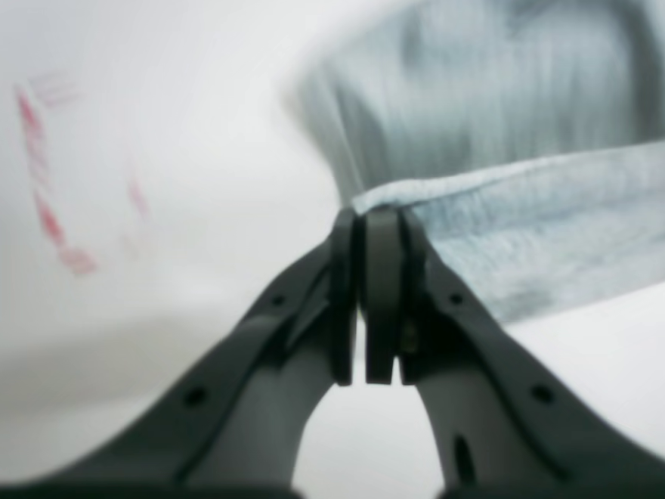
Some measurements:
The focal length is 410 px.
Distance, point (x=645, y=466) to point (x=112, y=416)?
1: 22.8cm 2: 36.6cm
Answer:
2
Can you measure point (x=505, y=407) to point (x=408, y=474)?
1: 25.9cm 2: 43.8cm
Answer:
1
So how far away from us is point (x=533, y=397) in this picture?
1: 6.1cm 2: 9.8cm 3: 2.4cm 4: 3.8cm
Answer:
1
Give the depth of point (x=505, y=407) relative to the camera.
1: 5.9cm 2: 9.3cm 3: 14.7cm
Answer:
1
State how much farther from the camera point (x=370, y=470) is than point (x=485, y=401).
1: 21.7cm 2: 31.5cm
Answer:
1
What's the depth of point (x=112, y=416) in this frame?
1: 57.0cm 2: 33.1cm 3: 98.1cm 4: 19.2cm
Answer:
2
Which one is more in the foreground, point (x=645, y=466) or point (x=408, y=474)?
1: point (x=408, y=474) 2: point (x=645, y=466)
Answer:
2
